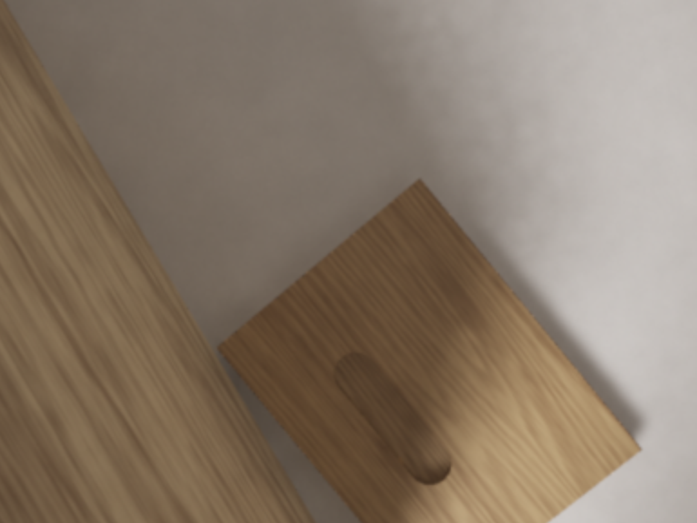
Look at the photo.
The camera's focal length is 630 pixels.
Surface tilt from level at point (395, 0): 0°
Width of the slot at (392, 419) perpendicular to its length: 1.9 centimetres
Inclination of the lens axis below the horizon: 85°
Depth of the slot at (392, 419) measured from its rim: 0.7 centimetres
